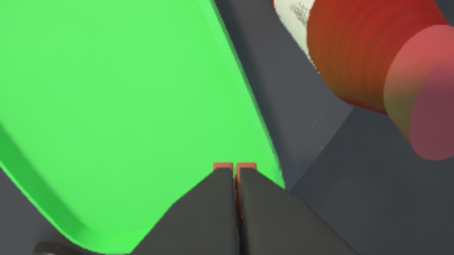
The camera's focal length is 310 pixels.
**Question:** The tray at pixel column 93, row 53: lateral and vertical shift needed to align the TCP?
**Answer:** Left: 8.7 cm and up: 2.4 cm

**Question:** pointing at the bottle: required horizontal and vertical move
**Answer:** Right: 3.1 cm and up: 6.9 cm

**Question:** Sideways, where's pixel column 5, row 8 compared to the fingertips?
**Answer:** Left: 15.1 cm

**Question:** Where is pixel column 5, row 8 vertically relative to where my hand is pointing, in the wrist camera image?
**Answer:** Up: 5.9 cm

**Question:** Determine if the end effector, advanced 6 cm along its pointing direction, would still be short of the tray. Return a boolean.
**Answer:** True

